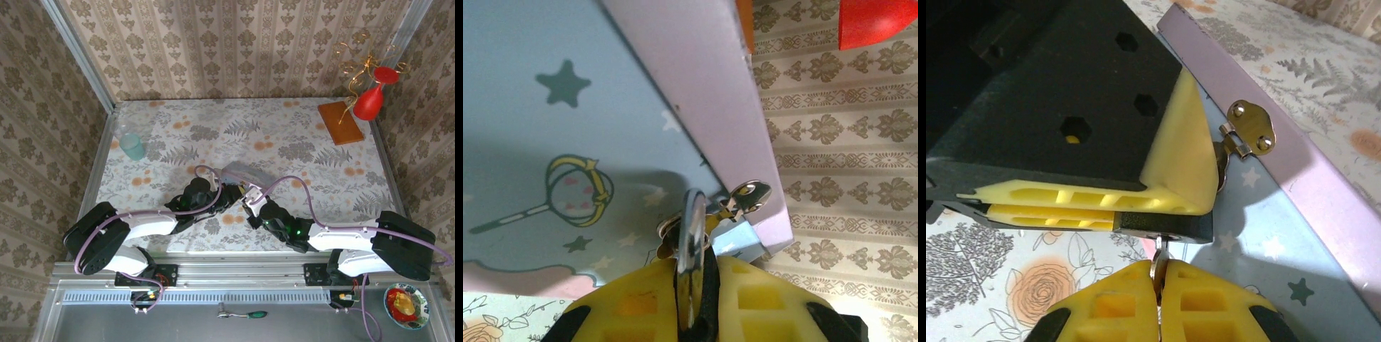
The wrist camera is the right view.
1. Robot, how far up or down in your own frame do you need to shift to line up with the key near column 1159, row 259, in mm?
Roughly 12 mm up.
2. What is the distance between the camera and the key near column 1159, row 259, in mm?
The depth is 83 mm.
